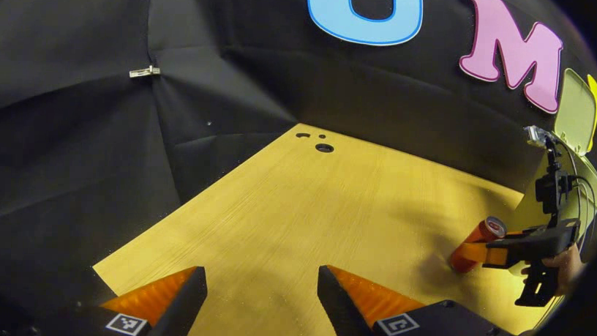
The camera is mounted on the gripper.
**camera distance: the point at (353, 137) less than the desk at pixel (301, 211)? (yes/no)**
no

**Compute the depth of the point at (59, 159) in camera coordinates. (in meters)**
0.352 meters

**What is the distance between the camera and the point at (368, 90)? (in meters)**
0.589 meters

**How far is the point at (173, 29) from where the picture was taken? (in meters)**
0.504 meters

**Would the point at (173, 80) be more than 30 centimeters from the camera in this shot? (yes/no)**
yes

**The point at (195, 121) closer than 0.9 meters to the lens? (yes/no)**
yes

